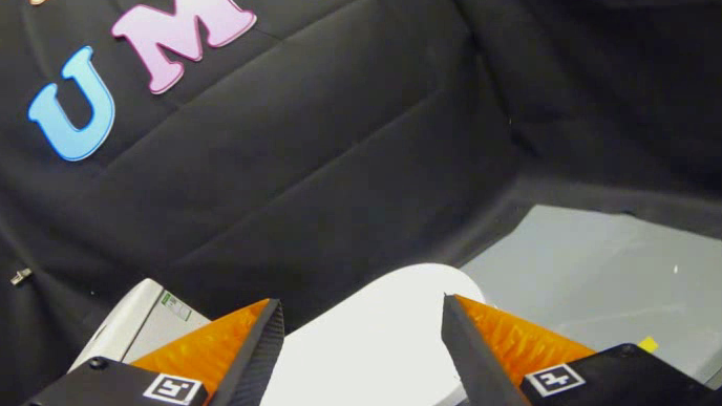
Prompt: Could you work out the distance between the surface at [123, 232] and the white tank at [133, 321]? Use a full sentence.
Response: From the surface at [123, 232] to the white tank at [133, 321] it is 60 centimeters.

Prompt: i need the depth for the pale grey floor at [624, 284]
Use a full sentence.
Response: The distance from the camera to the pale grey floor at [624, 284] is 61 centimeters.

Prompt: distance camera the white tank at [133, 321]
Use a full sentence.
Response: From the lens, the white tank at [133, 321] is about 43 centimeters away.

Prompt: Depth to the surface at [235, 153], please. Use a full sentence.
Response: From the lens, the surface at [235, 153] is about 89 centimeters away.

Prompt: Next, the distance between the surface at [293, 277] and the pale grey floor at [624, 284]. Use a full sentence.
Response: A straight line from the surface at [293, 277] to the pale grey floor at [624, 284] would be 94 centimeters long.

